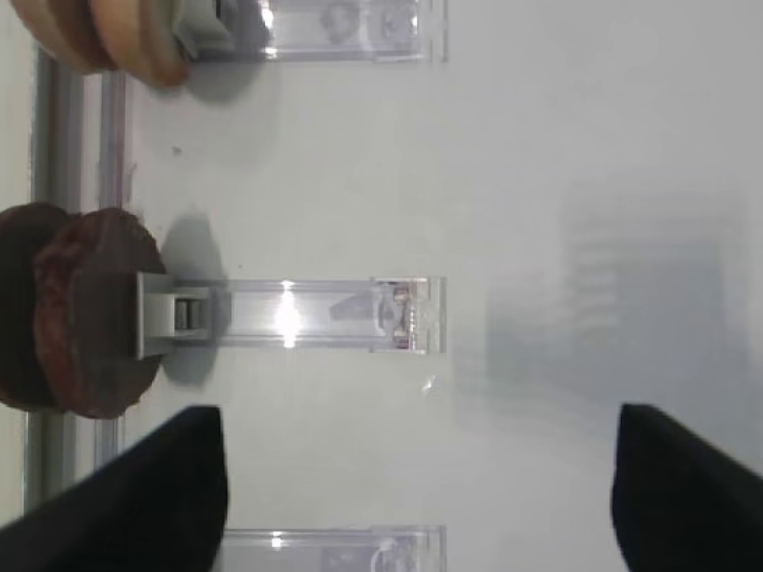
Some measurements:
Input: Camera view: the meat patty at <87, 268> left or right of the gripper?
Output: left
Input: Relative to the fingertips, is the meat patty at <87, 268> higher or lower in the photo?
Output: higher
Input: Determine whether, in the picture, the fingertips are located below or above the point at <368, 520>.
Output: above
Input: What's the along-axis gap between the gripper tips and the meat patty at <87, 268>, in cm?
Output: 15
